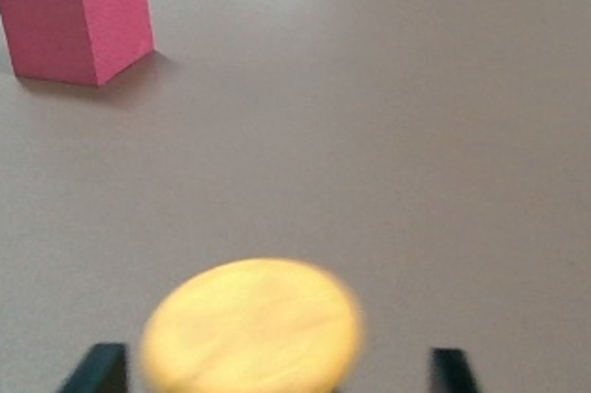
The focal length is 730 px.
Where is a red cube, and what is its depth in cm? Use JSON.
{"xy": [74, 4], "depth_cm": 37.9}
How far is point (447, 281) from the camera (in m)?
0.248
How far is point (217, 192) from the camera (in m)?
0.303
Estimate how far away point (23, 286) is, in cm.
25.4
